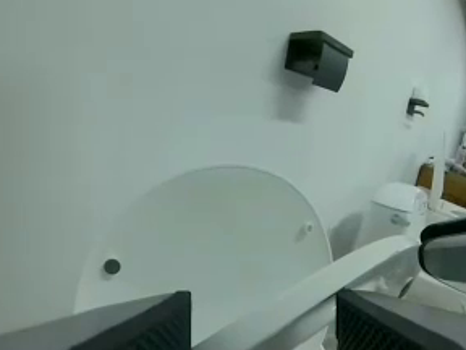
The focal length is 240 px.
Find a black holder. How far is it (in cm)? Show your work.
Pixel: (317, 57)
Edges: (307, 77), (328, 36)
Size in the image = sqrt((328 - 307)^2 + (77 - 36)^2) = 46 px
True size: about 11.3 cm
Distance from the camera = focal length * true size / size in the image = 240 * 11.3 / 46 = 59.0 cm
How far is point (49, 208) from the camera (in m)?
0.356
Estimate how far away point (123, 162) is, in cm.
43.0
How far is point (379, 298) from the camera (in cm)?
7.7
